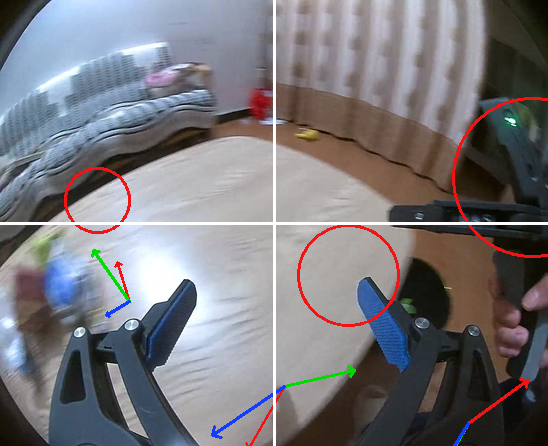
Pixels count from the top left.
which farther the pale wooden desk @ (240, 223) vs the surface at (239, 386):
pale wooden desk @ (240, 223)
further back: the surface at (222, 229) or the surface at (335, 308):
surface at (222, 229)
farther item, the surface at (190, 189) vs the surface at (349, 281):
surface at (190, 189)
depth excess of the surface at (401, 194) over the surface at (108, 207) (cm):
90.0
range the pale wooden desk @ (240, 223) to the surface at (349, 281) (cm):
16.3
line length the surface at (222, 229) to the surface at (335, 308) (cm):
17.5
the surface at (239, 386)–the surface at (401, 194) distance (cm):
141.2
